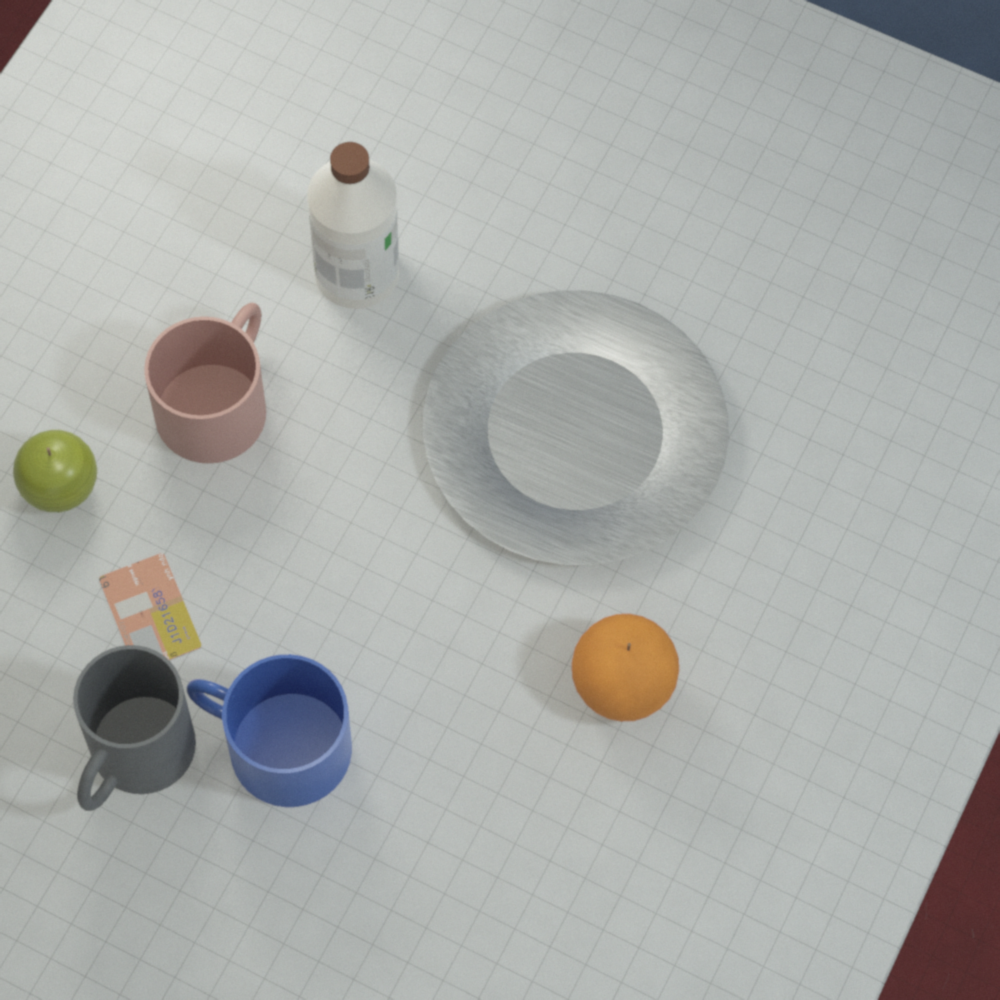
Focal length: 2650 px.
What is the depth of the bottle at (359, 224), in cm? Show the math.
Real size ≈ 6.8 cm
Edges: (310, 227), (397, 223)
Apparent size = √((397 − 310)² + (227 − 223)²) = 87 px
Distance from the camera = focal length × real size ÷ apparent size = 2650 × 6.8 ÷ 87 = 207.1 cm
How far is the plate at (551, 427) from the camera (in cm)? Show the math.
Real size ≈ 24.2 cm
Edges: (423, 427), (728, 427)
Apparent size = 728 − 423 = 305 px
Distance from the camera = focal length × real size ÷ apparent size = 2650 × 24.2 ÷ 305 = 210.3 cm
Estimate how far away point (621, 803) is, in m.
1.983
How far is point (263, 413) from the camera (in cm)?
209.4
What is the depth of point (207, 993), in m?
1.918
